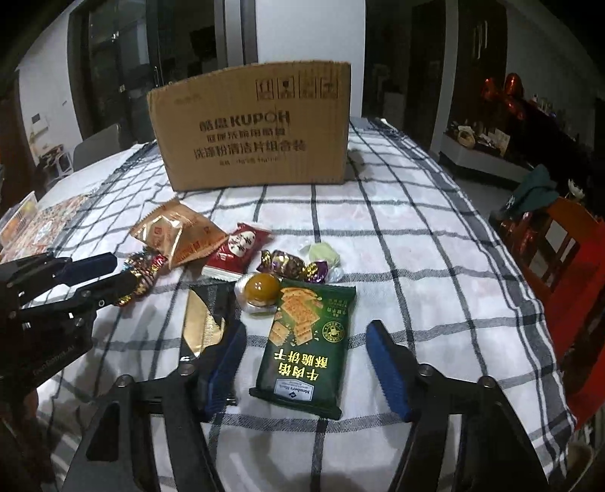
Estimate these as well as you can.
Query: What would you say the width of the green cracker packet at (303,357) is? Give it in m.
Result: About 0.047 m.
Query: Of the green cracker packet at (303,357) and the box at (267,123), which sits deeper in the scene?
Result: The box.
